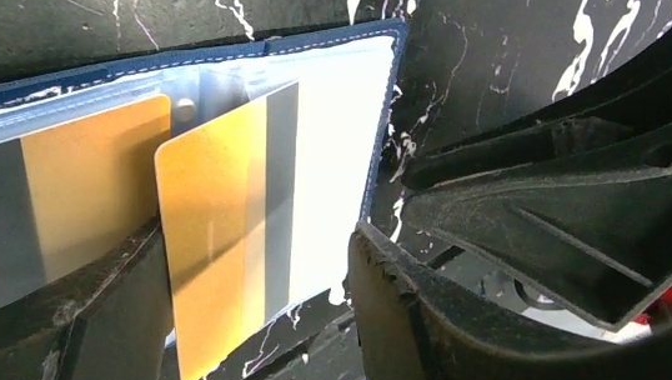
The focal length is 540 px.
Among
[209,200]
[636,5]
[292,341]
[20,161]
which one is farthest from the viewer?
[636,5]

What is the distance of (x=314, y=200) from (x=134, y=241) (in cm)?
7.3

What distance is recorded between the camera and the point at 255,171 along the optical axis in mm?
150

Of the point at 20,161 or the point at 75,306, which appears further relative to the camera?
the point at 20,161

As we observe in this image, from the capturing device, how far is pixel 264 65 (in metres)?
0.144

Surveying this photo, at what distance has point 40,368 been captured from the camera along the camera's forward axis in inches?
2.41

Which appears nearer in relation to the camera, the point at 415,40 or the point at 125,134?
the point at 125,134

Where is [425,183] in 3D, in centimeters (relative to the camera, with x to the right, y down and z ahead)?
(3.3, -0.3, 21.2)

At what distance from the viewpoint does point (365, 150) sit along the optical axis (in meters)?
0.191

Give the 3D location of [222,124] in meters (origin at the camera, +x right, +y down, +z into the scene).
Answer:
(-0.028, -0.016, 0.132)

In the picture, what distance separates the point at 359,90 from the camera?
0.573 ft

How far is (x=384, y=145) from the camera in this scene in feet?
0.681

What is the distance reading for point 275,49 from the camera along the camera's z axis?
0.146 metres

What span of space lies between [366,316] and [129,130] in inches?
2.77

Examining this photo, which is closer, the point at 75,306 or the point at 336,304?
the point at 75,306

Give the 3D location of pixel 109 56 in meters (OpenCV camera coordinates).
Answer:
(-0.051, -0.030, 0.116)

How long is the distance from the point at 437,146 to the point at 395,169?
26 millimetres

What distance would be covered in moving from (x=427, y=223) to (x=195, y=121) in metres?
0.099

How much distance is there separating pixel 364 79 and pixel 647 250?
105 millimetres

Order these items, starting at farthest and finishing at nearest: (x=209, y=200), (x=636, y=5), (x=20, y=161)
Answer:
(x=636, y=5), (x=209, y=200), (x=20, y=161)

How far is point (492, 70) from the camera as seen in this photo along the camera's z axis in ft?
0.763

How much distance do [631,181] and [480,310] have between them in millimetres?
110

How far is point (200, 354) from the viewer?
0.530 feet
